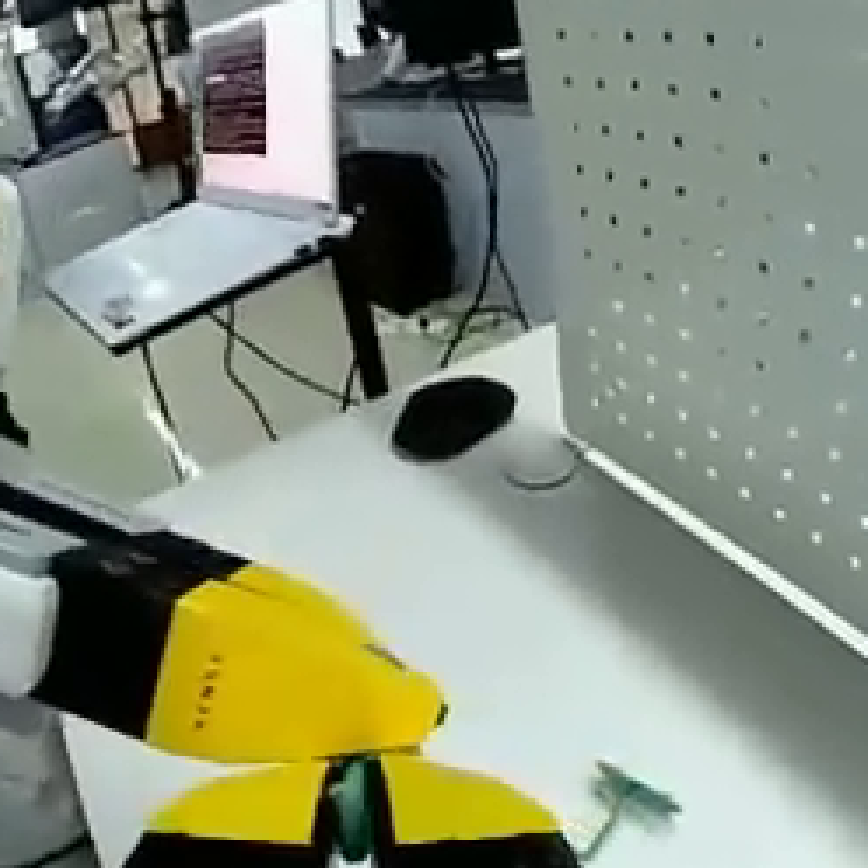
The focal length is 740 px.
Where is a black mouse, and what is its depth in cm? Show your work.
Location: (456, 414)
Edge pixels: (397, 418), (512, 418)
Apparent size = 512 − 397 = 115 px
Actual size ≈ 8.9 cm
Depth = focal length × actual size ÷ apparent size = 740 × 8.9 ÷ 115 = 57.3 cm
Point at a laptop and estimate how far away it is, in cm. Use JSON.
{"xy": [229, 131], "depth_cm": 82.6}
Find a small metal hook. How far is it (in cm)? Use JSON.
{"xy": [624, 789], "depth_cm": 28.3}
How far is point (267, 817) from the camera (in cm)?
8.2
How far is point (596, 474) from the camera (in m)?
0.482
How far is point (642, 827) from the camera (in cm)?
26.5
